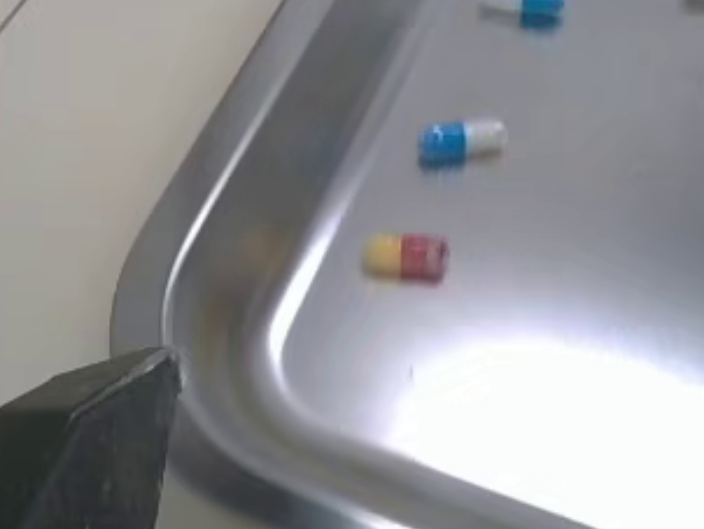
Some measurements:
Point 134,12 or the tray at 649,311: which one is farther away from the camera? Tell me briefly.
Looking at point 134,12 and the tray at 649,311, the one further back is point 134,12.
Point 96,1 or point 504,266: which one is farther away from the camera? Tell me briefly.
Looking at point 96,1 and point 504,266, the one further back is point 96,1.
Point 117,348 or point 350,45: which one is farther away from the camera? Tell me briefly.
Looking at point 117,348 and point 350,45, the one further back is point 350,45.
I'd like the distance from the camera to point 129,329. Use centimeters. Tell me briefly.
Point 129,329 has a depth from the camera of 18.7 centimeters.
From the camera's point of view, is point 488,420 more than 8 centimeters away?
Yes.
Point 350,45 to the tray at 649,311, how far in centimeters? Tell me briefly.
Straight-line distance, point 350,45 to the tray at 649,311: 10.1 centimeters.
